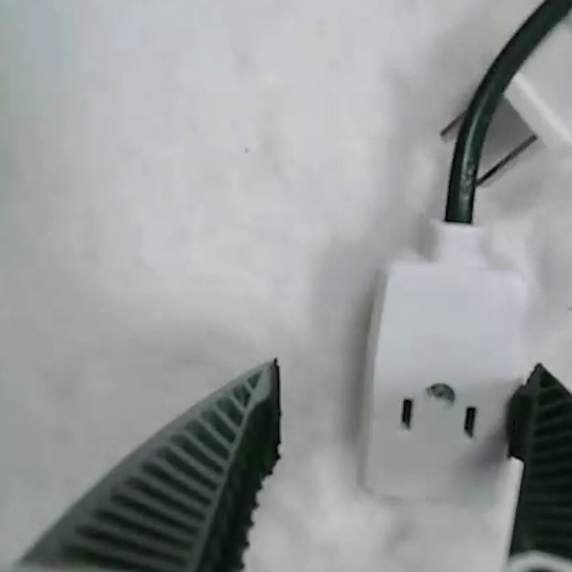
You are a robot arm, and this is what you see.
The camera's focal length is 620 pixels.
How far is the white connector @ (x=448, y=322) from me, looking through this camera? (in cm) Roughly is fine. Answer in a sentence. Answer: Seen from the camera, the white connector @ (x=448, y=322) lies at a depth of 12 cm.
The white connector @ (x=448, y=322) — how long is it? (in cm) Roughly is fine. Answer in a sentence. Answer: Based on the photo, the length of the white connector @ (x=448, y=322) is estimated at 6 cm.
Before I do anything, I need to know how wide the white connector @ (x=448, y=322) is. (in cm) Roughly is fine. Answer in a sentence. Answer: A gripper closing on the white connector @ (x=448, y=322) needs an opening of about 3 cm.
